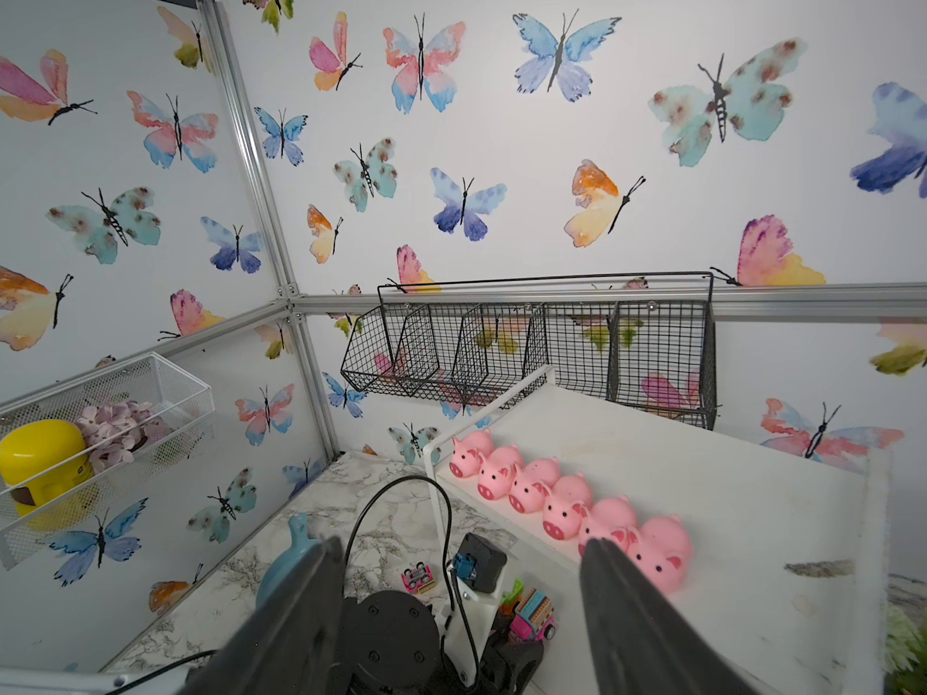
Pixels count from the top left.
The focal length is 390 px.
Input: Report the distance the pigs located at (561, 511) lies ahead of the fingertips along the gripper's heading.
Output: 0.135 metres forward.
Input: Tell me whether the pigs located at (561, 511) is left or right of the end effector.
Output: The answer is right.
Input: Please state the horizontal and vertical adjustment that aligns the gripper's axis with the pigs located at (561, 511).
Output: Go 0.076 metres right and 0.132 metres down.
